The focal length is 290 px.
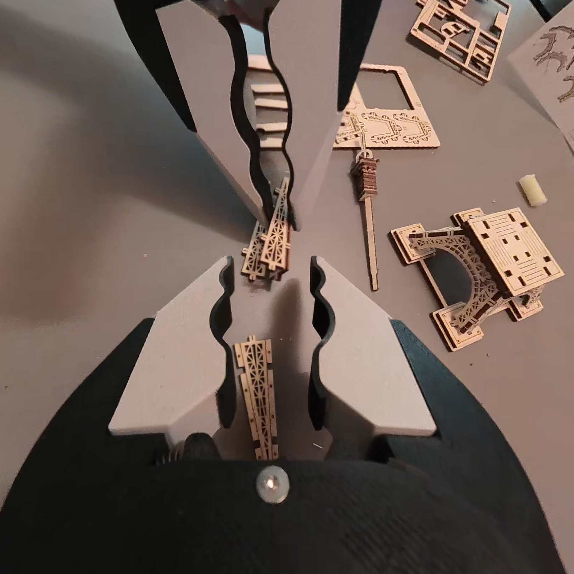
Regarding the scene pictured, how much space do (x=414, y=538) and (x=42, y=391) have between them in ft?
0.479

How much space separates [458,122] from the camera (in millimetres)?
260

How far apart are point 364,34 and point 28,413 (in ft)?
0.636

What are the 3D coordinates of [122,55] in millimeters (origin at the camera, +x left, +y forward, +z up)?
(114, 190, 159)

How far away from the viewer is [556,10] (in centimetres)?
39.5

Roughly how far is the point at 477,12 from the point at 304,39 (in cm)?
39.1

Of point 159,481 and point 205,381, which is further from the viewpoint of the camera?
point 205,381

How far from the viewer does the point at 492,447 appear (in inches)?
2.43

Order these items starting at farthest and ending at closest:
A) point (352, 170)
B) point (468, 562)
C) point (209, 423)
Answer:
point (352, 170)
point (209, 423)
point (468, 562)

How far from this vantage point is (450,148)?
0.804ft

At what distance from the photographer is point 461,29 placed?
0.310 m

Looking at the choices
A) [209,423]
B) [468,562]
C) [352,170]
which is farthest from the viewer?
[352,170]

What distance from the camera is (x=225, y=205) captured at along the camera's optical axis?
17.3 cm

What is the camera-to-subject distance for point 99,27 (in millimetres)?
193

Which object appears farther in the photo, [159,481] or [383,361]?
[383,361]

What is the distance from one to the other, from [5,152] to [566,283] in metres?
0.375

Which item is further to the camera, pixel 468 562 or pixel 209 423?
pixel 209 423

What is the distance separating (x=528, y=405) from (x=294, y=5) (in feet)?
0.766

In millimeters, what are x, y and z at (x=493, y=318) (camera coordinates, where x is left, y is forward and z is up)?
(-134, 197, -21)

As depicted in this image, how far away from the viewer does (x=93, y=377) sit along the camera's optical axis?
0.070 meters

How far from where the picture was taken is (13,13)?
178mm

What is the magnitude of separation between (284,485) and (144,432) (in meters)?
0.032

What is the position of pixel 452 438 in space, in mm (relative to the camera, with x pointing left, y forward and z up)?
(-34, 63, -32)
